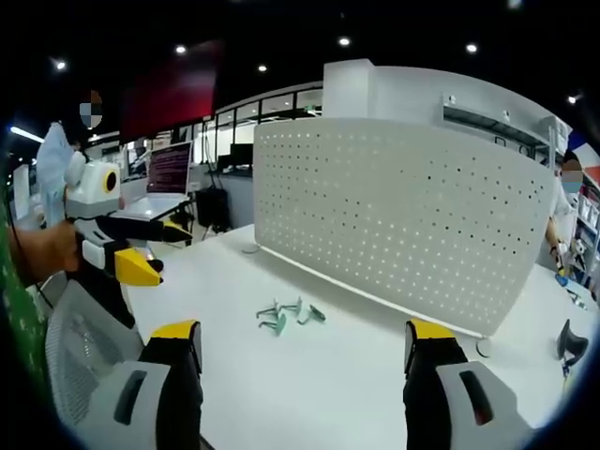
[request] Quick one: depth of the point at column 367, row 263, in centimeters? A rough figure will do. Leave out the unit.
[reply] 40
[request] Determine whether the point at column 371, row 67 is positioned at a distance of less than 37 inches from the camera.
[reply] no
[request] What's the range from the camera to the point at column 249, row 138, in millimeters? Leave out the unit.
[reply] 4466
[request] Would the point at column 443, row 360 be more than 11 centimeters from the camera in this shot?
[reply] no
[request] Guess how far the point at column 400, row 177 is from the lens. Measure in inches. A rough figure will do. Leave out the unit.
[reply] 12
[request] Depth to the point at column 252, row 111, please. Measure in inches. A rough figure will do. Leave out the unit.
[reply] 163
